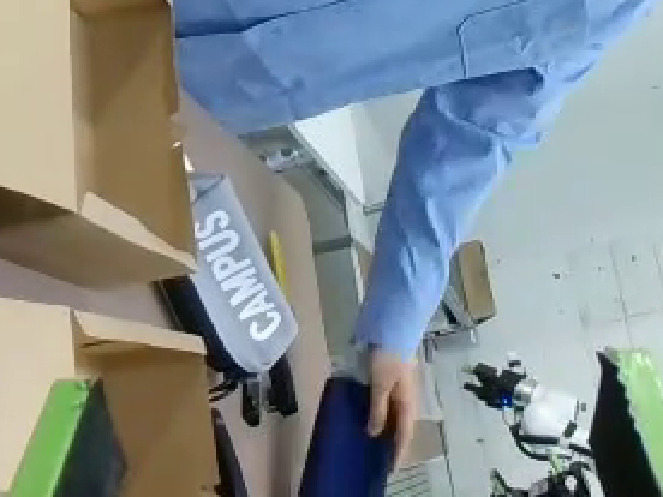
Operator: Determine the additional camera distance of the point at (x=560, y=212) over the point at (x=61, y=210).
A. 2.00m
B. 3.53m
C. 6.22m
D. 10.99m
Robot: B.
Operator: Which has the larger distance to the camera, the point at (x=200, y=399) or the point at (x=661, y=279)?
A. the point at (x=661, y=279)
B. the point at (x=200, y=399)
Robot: A.
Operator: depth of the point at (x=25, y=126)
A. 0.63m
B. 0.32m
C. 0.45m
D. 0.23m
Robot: C.
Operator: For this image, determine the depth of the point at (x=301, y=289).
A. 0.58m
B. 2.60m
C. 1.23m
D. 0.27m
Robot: C.
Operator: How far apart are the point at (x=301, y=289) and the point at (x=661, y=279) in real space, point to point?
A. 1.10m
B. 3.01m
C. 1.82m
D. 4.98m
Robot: B.
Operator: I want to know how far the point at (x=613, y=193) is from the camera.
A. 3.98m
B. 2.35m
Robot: A.
